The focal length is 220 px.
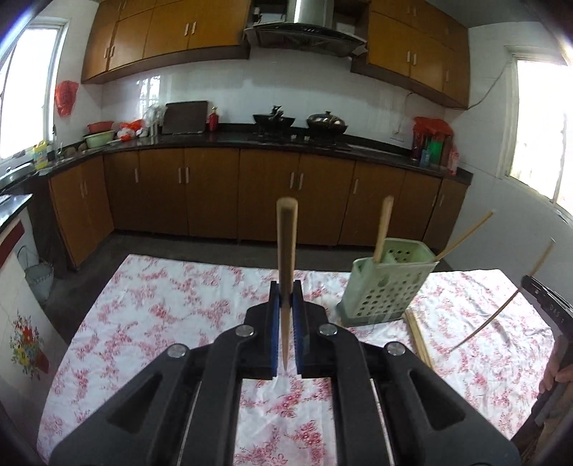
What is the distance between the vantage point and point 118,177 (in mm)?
1236

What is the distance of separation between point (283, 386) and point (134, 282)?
32.4 centimetres

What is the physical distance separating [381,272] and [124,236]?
1861mm

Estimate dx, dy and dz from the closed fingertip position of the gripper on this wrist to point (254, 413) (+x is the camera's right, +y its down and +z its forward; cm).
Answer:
(-3.6, 17.7, 6.3)

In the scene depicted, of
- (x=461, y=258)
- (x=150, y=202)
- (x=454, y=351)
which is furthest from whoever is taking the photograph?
(x=461, y=258)

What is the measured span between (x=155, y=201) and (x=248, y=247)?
0.757 m

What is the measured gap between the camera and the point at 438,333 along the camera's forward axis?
31.0cm

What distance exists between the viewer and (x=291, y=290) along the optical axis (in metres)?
0.104

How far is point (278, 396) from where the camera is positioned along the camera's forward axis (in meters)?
0.219

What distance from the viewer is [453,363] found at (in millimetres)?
245

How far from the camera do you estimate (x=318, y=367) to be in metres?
0.063

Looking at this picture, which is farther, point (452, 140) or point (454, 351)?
point (452, 140)

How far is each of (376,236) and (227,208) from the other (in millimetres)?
1096

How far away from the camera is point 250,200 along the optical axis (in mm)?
1392

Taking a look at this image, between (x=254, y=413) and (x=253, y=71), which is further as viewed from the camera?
(x=253, y=71)

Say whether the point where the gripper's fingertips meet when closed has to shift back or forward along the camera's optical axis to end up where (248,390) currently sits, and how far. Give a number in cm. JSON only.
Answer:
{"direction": "forward", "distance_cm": 9.0}

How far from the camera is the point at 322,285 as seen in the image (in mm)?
414

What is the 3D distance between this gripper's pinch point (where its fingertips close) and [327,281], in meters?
0.312

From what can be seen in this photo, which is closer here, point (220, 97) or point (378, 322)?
point (378, 322)

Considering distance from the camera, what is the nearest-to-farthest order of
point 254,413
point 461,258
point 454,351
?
point 254,413
point 454,351
point 461,258

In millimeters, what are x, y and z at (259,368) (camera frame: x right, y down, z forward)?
(-8, 43, 61)

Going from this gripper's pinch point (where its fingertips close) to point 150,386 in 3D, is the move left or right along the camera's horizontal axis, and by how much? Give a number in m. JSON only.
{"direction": "left", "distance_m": 0.040}

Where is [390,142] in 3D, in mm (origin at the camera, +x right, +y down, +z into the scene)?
(960, -834, 1725)

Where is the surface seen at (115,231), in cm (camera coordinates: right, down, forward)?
(-146.5, -2.4, 148.3)

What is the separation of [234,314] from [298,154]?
1124mm

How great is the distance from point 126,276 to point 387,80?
6.856 feet

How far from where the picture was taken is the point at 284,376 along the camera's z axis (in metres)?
0.245
